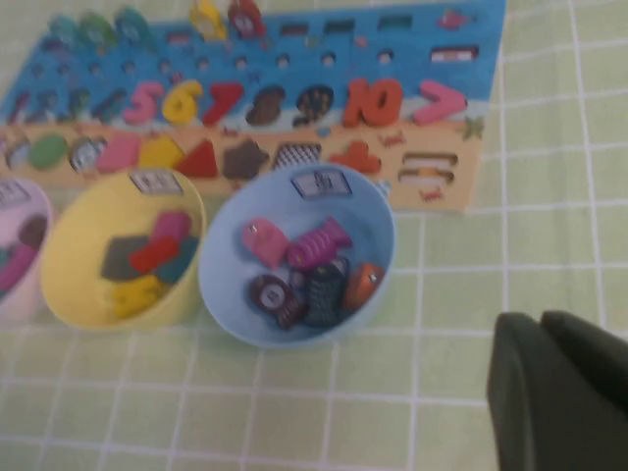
In this photo, does the spot at pixel (401,180) lie less than 20cm from the point the shot was taken from? (yes/no) Answer: no
At what distance from the camera does the spot at pixel (412,88) appear? Answer: about 41.2cm
Check: the spot at pixel (458,61) nearer than 88cm to camera? (yes/no) Answer: yes
What's the range from the camera to the spot at pixel (52,221)? Answer: about 42.7cm
closest to cam between the spot at pixel (251,154) and the spot at pixel (39,45)? Answer: the spot at pixel (251,154)
Give me the depth of the spot at pixel (77,230). Answer: about 42.0cm
